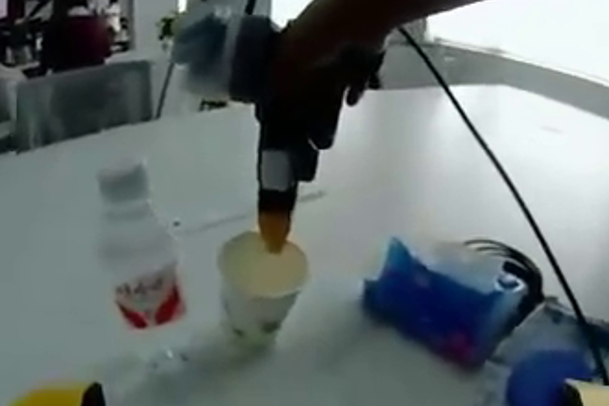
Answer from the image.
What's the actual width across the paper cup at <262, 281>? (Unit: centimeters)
6.5 cm

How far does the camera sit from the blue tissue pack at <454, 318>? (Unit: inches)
13.1 in

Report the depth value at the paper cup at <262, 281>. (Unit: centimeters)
28.5 cm

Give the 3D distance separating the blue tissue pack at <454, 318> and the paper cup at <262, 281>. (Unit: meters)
0.172 m

